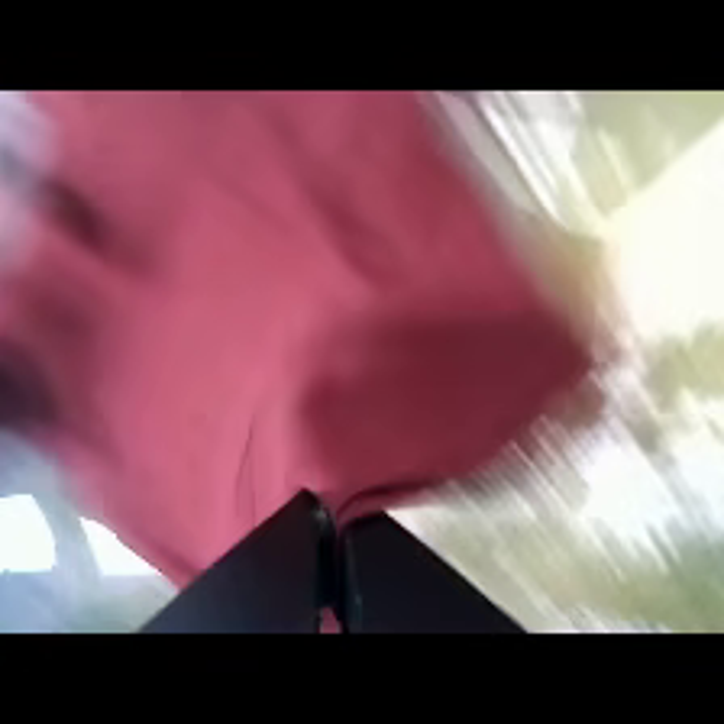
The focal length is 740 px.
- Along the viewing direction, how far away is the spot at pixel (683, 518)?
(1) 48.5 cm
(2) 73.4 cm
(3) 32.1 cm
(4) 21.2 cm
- (4)
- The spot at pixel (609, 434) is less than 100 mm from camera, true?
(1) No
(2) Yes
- (1)
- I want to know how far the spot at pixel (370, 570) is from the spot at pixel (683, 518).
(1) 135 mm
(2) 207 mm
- (1)
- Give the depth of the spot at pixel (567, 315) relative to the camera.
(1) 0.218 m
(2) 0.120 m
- (1)
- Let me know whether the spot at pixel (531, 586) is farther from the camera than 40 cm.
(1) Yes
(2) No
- (2)
